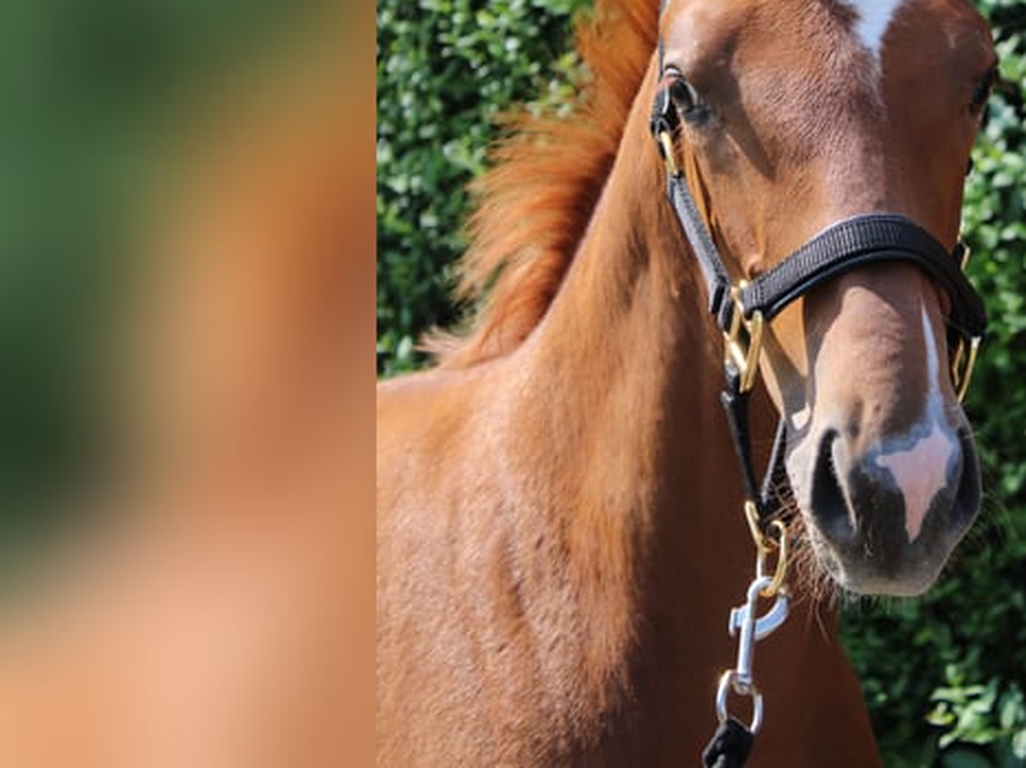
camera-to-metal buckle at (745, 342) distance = 1.36 meters.
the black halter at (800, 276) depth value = 1.30 meters.
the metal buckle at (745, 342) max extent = 0.06 meters.
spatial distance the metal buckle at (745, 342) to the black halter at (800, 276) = 0.08 meters.
